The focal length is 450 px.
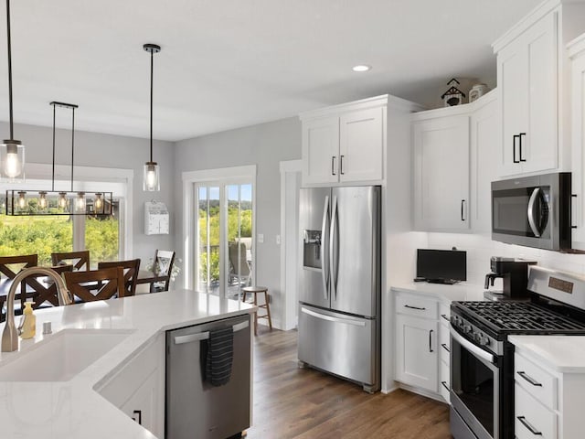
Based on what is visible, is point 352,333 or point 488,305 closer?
point 488,305

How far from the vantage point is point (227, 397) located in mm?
2619

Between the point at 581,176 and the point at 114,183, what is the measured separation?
5718 millimetres

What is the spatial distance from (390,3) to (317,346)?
2.77 meters

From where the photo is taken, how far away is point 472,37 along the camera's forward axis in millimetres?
2783

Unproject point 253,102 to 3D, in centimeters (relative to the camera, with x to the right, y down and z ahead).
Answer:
(-39, -117, 448)

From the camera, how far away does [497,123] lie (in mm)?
2830

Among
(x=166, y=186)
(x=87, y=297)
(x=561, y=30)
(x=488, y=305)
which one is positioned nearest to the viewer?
(x=561, y=30)

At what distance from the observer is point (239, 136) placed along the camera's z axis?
19.3ft

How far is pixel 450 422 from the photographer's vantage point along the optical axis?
296cm

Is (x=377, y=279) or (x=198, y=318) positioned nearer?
(x=198, y=318)

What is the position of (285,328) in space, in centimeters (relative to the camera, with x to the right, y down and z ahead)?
(-8, 130, 530)

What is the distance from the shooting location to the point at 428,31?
271 cm

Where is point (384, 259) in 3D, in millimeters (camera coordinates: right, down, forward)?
(741, 321, 3596)

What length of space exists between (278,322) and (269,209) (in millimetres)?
1375

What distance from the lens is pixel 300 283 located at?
4098mm

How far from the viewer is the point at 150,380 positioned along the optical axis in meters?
2.14

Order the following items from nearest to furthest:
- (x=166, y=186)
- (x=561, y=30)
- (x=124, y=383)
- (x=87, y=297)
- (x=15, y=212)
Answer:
(x=124, y=383)
(x=561, y=30)
(x=87, y=297)
(x=15, y=212)
(x=166, y=186)

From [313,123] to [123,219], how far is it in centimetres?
366

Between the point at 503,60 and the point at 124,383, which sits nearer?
the point at 124,383

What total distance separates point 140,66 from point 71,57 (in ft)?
1.52

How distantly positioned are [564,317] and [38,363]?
259 centimetres

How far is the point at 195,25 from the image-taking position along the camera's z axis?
8.60 ft
